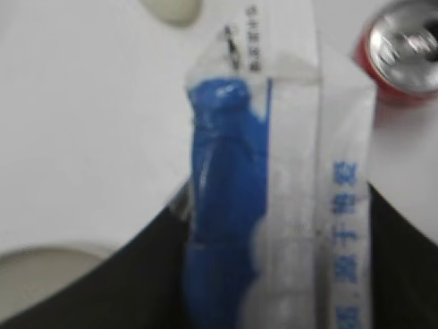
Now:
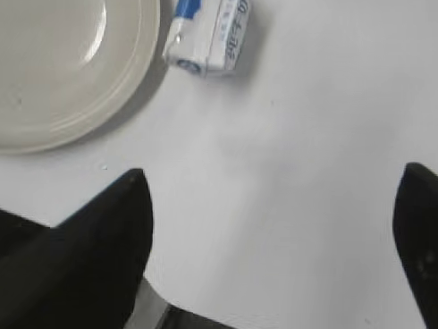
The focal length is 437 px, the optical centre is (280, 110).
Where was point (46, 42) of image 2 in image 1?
out of view
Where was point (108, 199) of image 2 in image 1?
on the gripper
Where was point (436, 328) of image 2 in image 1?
on the gripper
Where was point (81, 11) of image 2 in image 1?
out of view
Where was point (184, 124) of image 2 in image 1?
out of view
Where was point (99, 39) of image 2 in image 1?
out of view
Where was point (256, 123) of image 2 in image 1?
out of view
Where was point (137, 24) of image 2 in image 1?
out of view
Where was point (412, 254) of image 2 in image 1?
on the gripper
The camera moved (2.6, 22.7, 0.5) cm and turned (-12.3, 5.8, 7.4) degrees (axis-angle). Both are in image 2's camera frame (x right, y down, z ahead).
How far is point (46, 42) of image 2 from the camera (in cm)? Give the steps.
Match in image 1: out of view, so can't triangulate
Estimated depth ≈ 33.2 cm
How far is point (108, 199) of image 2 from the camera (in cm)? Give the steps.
Match in image 1: it moves with the camera, so can't triangulate
Estimated depth ≈ 9.8 cm
